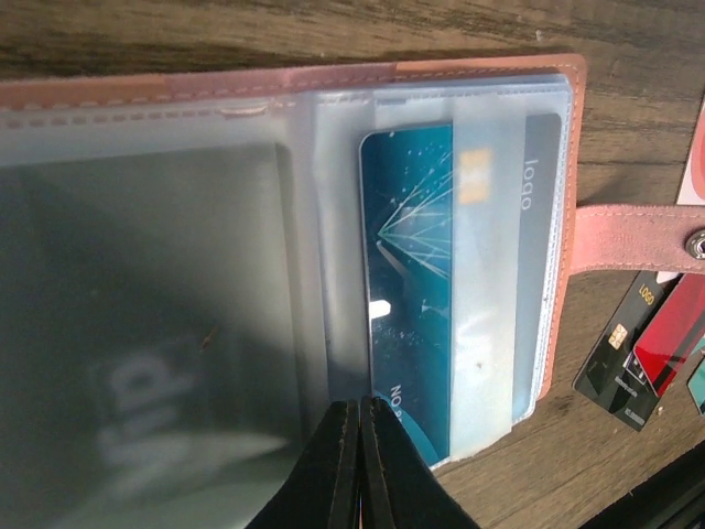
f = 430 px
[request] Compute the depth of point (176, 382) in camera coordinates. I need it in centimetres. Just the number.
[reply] 7.0
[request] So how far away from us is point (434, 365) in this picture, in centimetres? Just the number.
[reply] 10.1
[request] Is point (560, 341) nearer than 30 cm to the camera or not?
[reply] yes
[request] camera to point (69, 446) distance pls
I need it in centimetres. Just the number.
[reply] 6.4
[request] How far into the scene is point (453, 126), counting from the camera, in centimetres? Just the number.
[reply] 8.3
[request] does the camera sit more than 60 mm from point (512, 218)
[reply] yes
